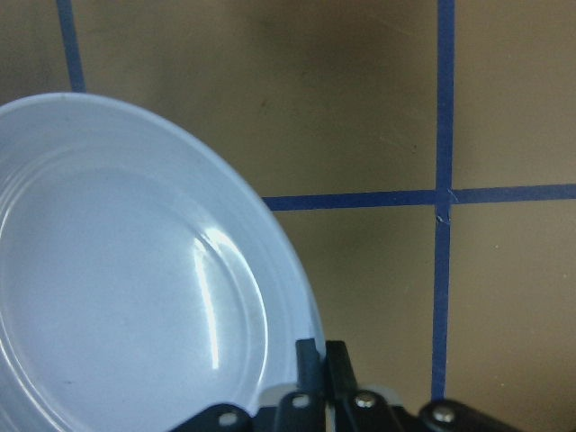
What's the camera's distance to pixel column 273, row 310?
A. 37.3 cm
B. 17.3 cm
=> B
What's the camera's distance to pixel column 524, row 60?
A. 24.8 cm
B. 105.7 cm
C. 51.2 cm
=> A
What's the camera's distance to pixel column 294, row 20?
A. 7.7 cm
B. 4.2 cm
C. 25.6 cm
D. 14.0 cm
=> C
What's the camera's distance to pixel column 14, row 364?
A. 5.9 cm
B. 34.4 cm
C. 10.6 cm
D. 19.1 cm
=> D
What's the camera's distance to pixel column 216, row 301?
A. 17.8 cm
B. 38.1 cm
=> A
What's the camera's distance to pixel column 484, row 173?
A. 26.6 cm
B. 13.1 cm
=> A
